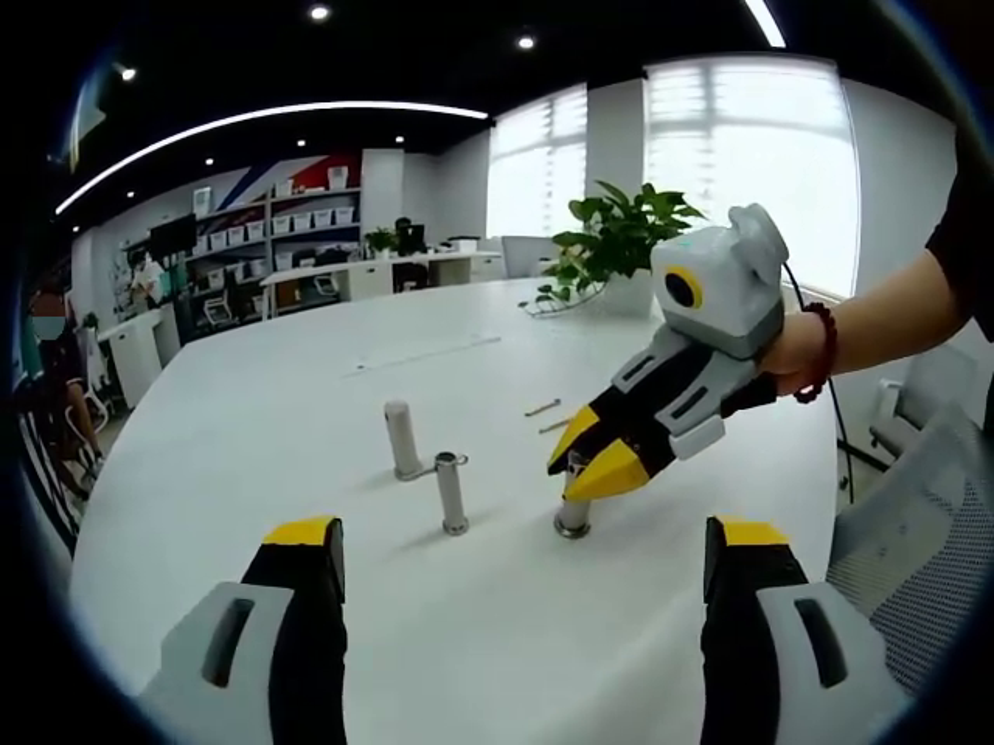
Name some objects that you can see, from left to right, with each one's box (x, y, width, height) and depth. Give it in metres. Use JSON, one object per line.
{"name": "white storage bin", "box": [245, 220, 19, 21], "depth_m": 3.427}
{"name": "white office desk", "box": [259, 251, 243, 69], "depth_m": 2.643}
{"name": "white storage bin", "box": [272, 216, 18, 20], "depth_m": 3.675}
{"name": "white storage bin", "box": [292, 211, 19, 22], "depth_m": 3.866}
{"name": "white storage bin", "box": [328, 166, 20, 25], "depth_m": 4.032}
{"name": "green potted plant", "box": [365, 227, 31, 28], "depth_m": 3.086}
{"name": "green potted plant", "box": [536, 182, 168, 133], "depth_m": 0.714}

